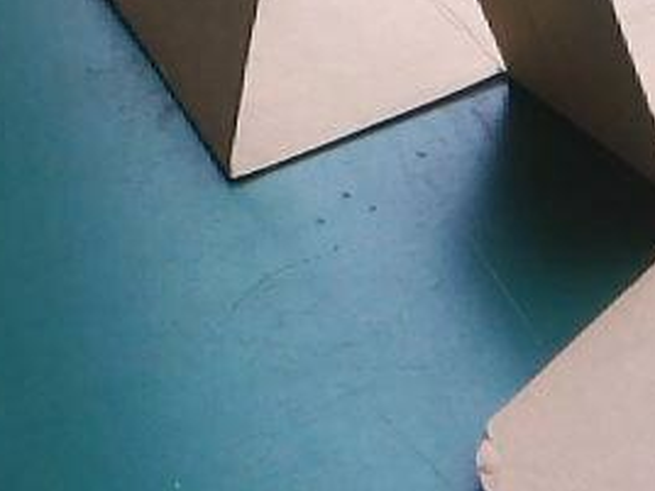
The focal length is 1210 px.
Depth of the surface at <255, 189> from the viewer? (Unit: millimeters) Format: JSON Answer: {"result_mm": 384}
am i right that the surface at <651, 416> is further from camera than the surface at <516, 181>
Format: JSON Answer: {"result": false}
Depth reading at the surface at <35, 316>? (Unit: millimeters) Format: JSON Answer: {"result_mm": 353}
From the camera's viewpoint, is the surface at <86, 62> closer in than the surface at <191, 350>? Format: JSON Answer: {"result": false}
Can you tell how far the surface at <199, 18> is from the camera? (Unit: millimeters) Format: JSON Answer: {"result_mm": 399}
